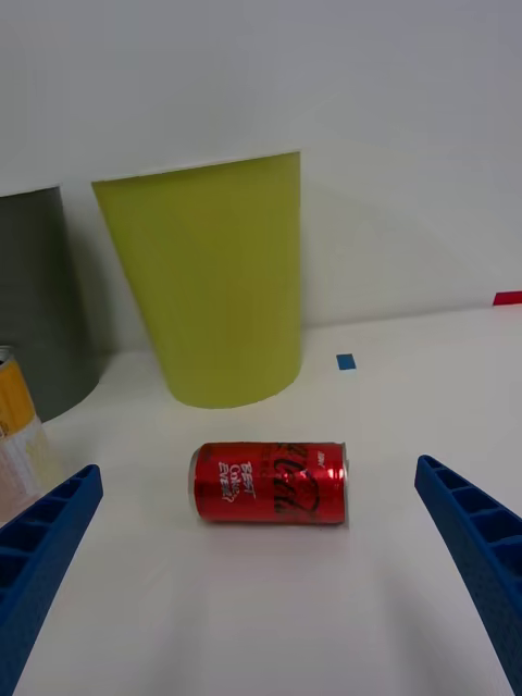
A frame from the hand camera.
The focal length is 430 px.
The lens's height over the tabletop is 240 millimetres.
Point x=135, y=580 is 0 millimetres above the tabletop.
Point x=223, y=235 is 173 millimetres above the tabletop.
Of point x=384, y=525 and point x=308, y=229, point x=308, y=229 is higher.
